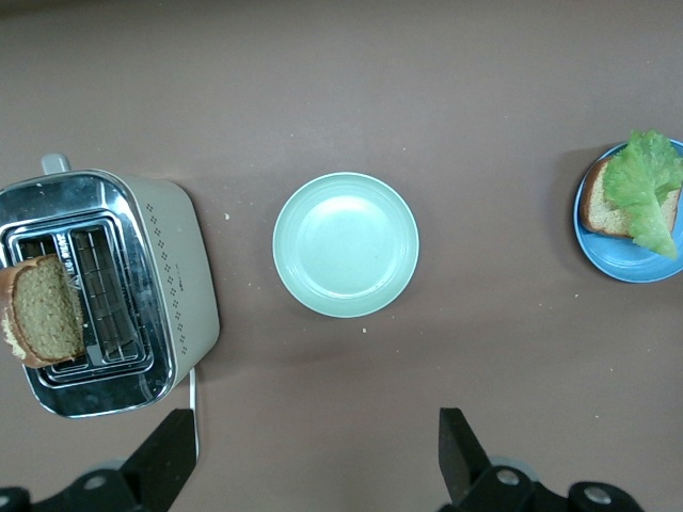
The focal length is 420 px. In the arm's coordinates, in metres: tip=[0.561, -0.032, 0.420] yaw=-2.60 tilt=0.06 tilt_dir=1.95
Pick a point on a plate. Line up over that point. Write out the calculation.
Plate: at (345, 235)
Where the gripper would land: (340, 260)
Offset right in the image: about 0.007 m
Offset up in the image: about 0.035 m
Image right, in the arm's axes = (cos(yaw), sin(yaw)) = (cos(-2.60), sin(-2.60)) = (-0.857, -0.516)
Image up, in the arm's axes = (-sin(yaw), cos(yaw)) = (0.516, -0.857)
Move = offset right * image right + offset up * image up = 0.007 * (-0.857, -0.516) + 0.035 * (0.516, -0.857) = (0.012, -0.034) m
New position = tip + move = (0.561, -0.032) + (0.012, -0.034) = (0.573, -0.066) m
Distance to move = sqrt(0.012^2 + (-0.034)^2) = 0.036 m
Lined up already (within 0.02 m)? 0.036 >= 0.02, so no
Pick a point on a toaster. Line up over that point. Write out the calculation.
Toaster: at (124, 235)
Where the gripper would land: (340, 260)
Offset right in the image: about -0.207 m
Offset up in the image: about 0.056 m
Image right, in the arm's axes = (cos(yaw), sin(yaw)) = (cos(-2.60), sin(-2.60)) = (-0.857, -0.516)
Image up, in the arm's axes = (-sin(yaw), cos(yaw)) = (0.516, -0.857)
Move = offset right * image right + offset up * image up = -0.207 * (-0.857, -0.516) + 0.056 * (0.516, -0.857) = (0.206, 0.059) m
New position = tip + move = (0.561, -0.032) + (0.206, 0.059) = (0.767, 0.027) m
Distance to move = sqrt(0.206^2 + 0.059^2) = 0.214 m
Lined up already (within 0.02 m)? 0.214 >= 0.02, so no
